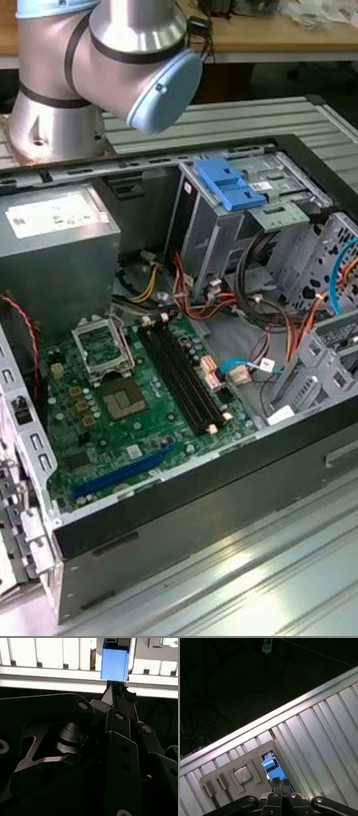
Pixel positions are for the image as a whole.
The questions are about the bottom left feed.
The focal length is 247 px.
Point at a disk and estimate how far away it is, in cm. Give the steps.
Pixel: (114, 663)
Edge pixels: (101, 663), (128, 665)
Apparent size = sqrt((128 - 101)^2 + (665 - 663)^2) = 27 px
Real size: about 2.1 cm
Distance = focal length * real size / apparent size = 247 * 2.1 / 27 = 19.2 cm
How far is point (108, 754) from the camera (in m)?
0.086
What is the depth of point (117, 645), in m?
0.191
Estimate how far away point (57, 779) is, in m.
0.078
